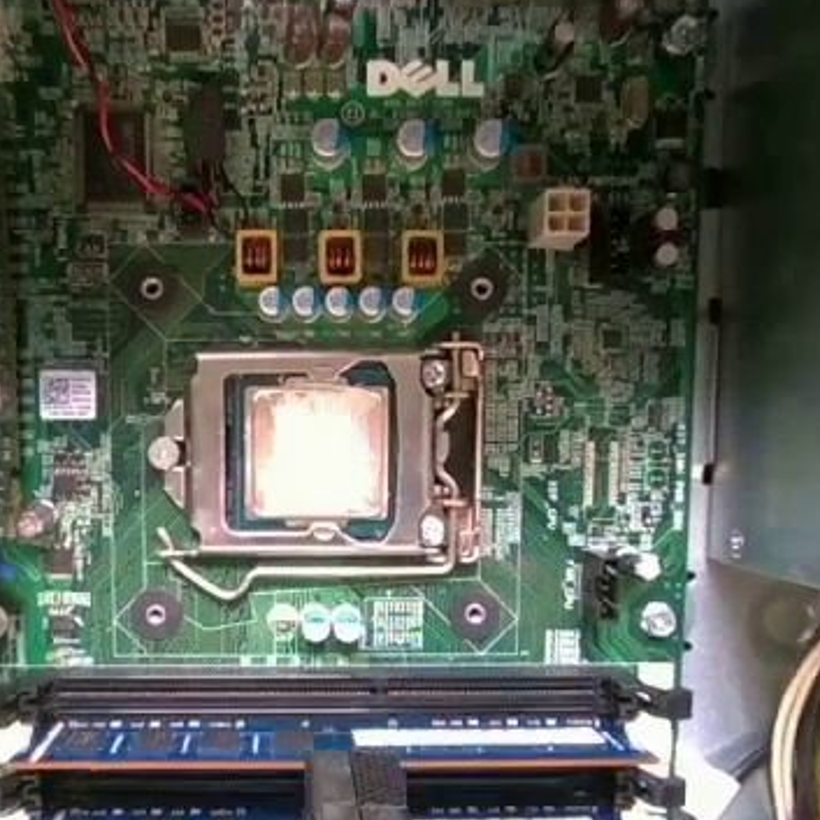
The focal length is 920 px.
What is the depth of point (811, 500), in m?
0.181
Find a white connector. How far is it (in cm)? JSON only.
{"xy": [563, 207], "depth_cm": 19.6}
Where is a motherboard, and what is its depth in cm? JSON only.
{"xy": [119, 324], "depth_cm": 21.0}
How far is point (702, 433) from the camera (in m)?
0.219
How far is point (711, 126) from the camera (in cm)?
21.3
